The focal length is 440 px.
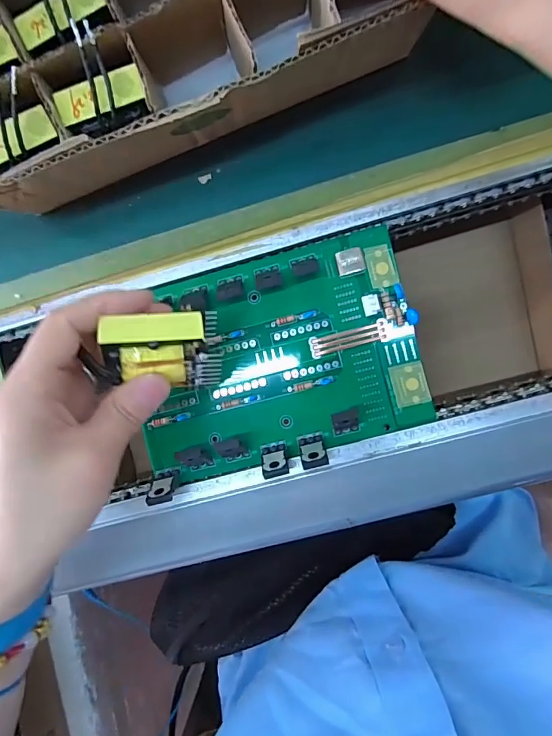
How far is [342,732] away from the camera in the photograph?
0.215 metres

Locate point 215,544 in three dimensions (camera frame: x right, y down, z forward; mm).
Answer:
(-37, 106, 266)

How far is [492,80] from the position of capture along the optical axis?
0.795 ft

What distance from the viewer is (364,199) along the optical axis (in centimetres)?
25.5

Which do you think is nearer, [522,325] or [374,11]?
[374,11]

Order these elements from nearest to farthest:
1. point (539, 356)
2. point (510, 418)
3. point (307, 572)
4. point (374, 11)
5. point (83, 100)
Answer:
point (374, 11) < point (83, 100) < point (510, 418) < point (539, 356) < point (307, 572)

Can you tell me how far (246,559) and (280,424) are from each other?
16.0cm

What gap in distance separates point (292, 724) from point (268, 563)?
0.154 meters

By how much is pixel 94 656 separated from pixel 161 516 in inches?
17.16

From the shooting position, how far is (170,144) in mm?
258

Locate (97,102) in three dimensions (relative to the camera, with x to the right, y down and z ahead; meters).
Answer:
(-0.084, -0.125, 0.208)

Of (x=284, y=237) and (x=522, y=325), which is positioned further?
(x=522, y=325)

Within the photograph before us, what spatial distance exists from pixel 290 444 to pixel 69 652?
0.480m

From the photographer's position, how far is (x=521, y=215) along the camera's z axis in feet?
1.116

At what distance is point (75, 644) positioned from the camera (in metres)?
0.542

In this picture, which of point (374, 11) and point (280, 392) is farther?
point (280, 392)

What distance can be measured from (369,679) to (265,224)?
0.830 ft

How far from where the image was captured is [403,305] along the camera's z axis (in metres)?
0.262

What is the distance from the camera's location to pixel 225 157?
0.871ft

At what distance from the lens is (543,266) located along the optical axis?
0.329 m

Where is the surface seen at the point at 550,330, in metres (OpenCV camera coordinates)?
(0.208, -0.029, 0.332)

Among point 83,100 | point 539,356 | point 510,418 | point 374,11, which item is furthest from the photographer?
point 539,356

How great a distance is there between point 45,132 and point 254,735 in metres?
0.315
